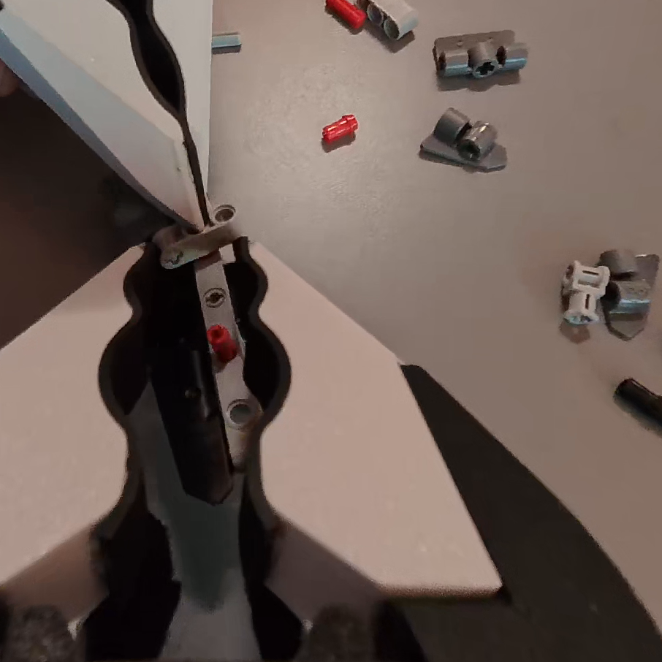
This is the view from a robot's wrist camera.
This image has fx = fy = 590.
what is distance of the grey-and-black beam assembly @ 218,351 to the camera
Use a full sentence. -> The camera sees the grey-and-black beam assembly @ 218,351 at a depth of 134 mm.
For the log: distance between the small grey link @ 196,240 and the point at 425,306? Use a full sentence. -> Between the small grey link @ 196,240 and the point at 425,306, the distance is 66 mm.
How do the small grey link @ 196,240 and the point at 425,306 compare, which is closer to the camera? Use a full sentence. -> Measured from the camera, the closer of the small grey link @ 196,240 and the point at 425,306 is the small grey link @ 196,240.
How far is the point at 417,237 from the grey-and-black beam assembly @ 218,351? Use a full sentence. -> A straight line from the point at 417,237 to the grey-and-black beam assembly @ 218,351 would be 72 mm long.
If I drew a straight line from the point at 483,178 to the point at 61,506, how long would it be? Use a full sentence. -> The point at 61,506 lies at a distance from the point at 483,178 of about 154 mm.
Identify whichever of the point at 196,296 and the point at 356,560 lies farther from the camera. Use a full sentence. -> Comparing the point at 356,560 and the point at 196,296, the more distant object is the point at 196,296.
